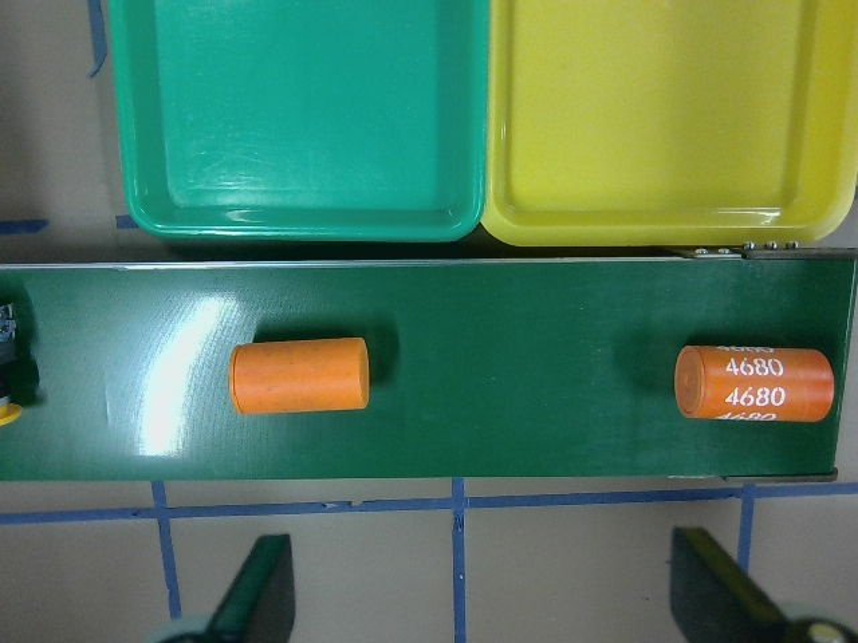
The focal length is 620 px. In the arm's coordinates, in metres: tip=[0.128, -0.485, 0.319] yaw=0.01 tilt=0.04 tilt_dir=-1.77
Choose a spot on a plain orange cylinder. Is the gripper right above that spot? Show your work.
Plain orange cylinder: pixel (314, 374)
Going straight down, the gripper lands at: (453, 350)
Offset right in the picture ≈ -0.087 m
Offset up in the picture ≈ -0.006 m
Picture right, in the arm's axes = (cos(yaw), sin(yaw)) = (cos(0.01), sin(0.01)) = (1.000, 0.010)
Picture up, in the arm's axes = (-sin(yaw), cos(yaw)) = (-0.010, 1.000)
Move = offset right × picture right + offset up × picture up = -0.087 × (1.000, 0.010) + (-0.006) × (-0.010, 1.000) = (-0.087, -0.007) m
New position = tip + move = (0.128, -0.485) + (-0.087, -0.007) = (0.041, -0.492) m
Length of the move = √((-0.087)² + (-0.007)²) = 0.087 m
Lined up (within 0.02 m)? 0.087 ≥ 0.02, so no
